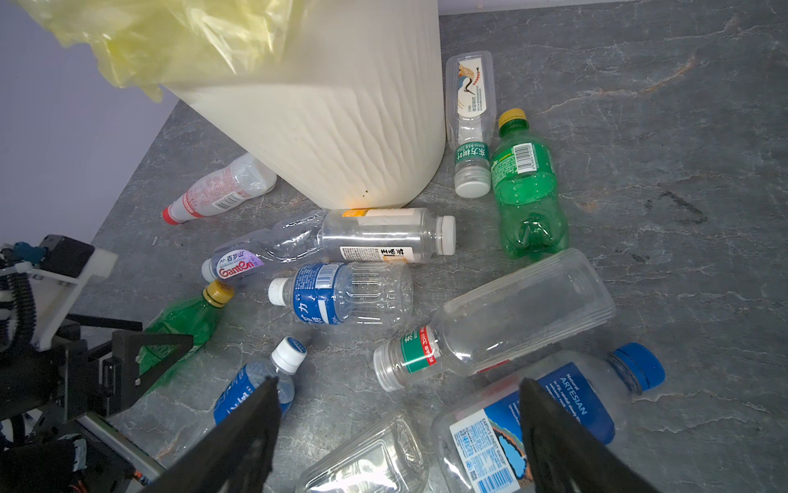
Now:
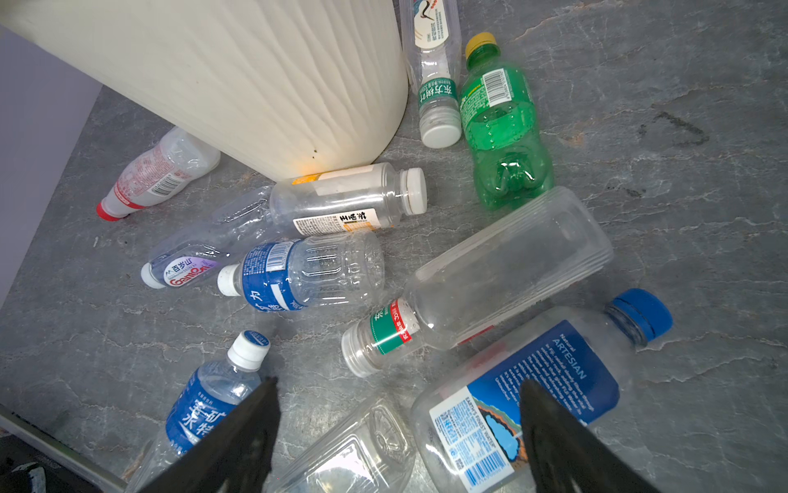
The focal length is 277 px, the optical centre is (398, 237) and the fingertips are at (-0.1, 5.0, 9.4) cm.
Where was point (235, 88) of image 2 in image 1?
[321, 145]
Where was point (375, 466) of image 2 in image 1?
[398, 471]
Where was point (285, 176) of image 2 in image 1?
[336, 207]
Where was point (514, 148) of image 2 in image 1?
[536, 210]
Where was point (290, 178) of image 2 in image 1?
[340, 209]
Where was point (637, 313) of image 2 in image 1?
[634, 365]
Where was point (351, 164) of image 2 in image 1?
[392, 204]
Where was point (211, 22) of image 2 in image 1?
[320, 104]
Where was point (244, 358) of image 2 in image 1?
[286, 361]
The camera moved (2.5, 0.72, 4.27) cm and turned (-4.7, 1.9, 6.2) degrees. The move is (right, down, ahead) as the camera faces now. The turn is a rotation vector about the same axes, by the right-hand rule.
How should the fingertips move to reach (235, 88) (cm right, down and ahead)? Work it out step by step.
In image 1: (321, 145)
Lens distortion: small
Corrected for the turn = (321, 145) rotated by (4.7, -1.9, -6.2) degrees = (297, 128)
Parallax in x = 297 - 235 = 62 px
Pixels from centre = 297 - 398 = -101 px
Depth = (focal length · move right - pixels from centre · move ahead) / parallax = (277 · 2.5 - (-101) · 4.27) / 62 = (692.5 - (-431.27)) / 62 = 1123.77 / 62 = 18.1 cm
Right of the camera ≈ -10.7 cm
Down from the camera ≈ -9.1 cm
Offset = (right, down, depth) - fingertips = (-10.7, -9.1, 18.1) - (-0.1, 5.0, 9.4) = (-10.6, -14.1, 8.7) cm
Would the fingertips close on that exact spot? no
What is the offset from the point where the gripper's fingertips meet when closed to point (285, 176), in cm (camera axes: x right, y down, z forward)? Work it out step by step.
In image 1: (336, 207)
Lens distortion: small
Corrected for the turn = (336, 207) rotated by (4.7, -1.9, -6.2) degrees = (321, 191)
Parallax in x = 321 - 285 = 36 px
Pixels from centre = 321 - 398 = -77 px
Depth = (focal length · move right - pixels from centre · move ahead) / parallax = (277 · 2.5 - (-77) · 4.27) / 36 = (692.5 - (-328.79)) / 36 = 1021.29 / 36 = 28.4 cm
Right of the camera ≈ -11.6 cm
Down from the camera ≈ -5.8 cm
Offset = (right, down, depth) - fingertips = (-11.6, -5.8, 28.4) - (-0.1, 5.0, 9.4) = (-11.5, -10.8, 19.0) cm
Would the fingertips close on that exact spot? no
